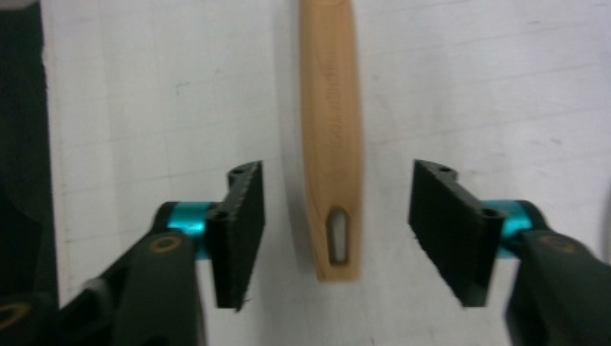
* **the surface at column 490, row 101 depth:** 13.6 cm
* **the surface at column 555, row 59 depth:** 13.8 cm
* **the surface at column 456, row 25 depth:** 14.1 cm
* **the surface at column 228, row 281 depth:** 7.2 cm
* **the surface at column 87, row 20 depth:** 14.3 cm
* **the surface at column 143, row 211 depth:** 13.2 cm
